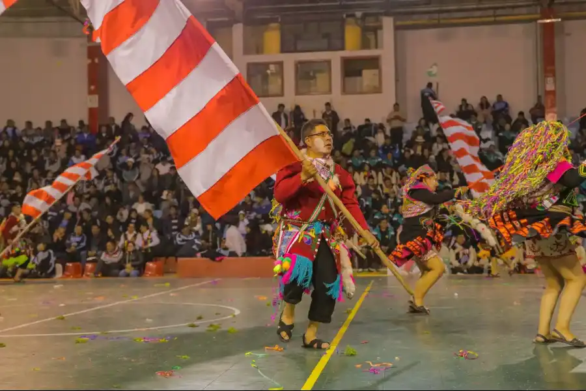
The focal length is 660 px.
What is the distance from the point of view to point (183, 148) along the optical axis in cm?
472

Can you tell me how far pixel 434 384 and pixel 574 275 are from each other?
2.00 meters

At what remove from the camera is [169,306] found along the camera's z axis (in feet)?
30.3

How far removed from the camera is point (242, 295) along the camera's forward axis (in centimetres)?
1076

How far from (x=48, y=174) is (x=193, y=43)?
17.0 metres

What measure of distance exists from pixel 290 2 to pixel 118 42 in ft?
60.4

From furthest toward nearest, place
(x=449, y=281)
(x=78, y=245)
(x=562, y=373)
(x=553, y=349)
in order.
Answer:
(x=78, y=245) > (x=449, y=281) > (x=553, y=349) > (x=562, y=373)

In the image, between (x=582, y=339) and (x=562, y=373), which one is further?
(x=582, y=339)

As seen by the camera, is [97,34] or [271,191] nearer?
[97,34]

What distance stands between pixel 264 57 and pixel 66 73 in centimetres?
734

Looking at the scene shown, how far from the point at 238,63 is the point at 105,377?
19.0 metres

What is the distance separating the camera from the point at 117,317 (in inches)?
314

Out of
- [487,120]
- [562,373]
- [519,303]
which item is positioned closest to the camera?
[562,373]

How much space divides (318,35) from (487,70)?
5821mm

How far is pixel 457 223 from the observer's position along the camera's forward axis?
8391mm

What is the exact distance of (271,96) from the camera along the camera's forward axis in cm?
2283

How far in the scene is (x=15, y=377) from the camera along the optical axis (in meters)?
4.57

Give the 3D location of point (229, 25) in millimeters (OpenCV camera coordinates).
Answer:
(-2218, -5925, 23047)

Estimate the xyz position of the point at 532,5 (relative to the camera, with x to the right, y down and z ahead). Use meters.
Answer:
(7.92, -6.27, 21.78)

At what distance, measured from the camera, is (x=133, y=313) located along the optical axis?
27.5 feet

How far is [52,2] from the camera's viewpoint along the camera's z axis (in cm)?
2178

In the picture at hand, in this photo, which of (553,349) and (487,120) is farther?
(487,120)

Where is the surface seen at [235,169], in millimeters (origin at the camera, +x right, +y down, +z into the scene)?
(-417, -186, 4777)
